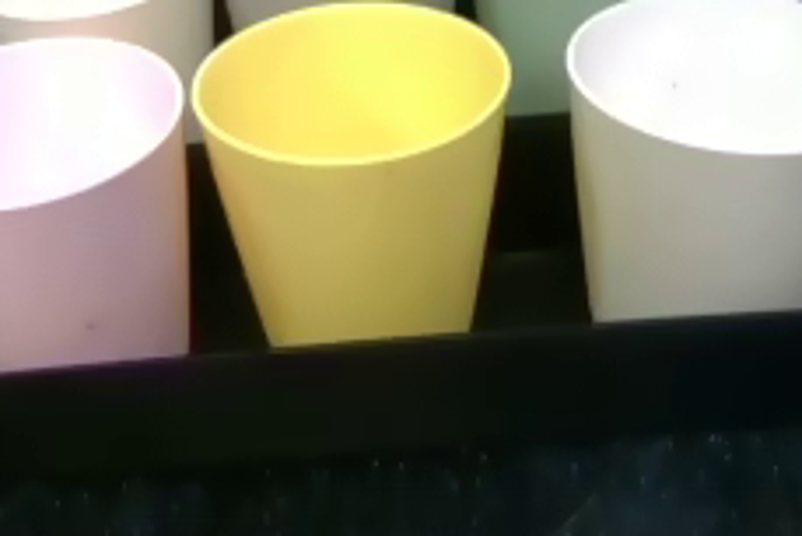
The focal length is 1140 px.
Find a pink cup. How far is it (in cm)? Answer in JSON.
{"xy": [33, 204], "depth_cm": 23.9}
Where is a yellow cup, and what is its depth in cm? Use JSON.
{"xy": [351, 166], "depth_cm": 23.6}
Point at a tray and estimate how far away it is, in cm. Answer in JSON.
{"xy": [390, 390], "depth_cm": 26.6}
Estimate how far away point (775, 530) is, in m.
0.26
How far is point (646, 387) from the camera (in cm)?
26.8
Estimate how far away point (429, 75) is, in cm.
28.9
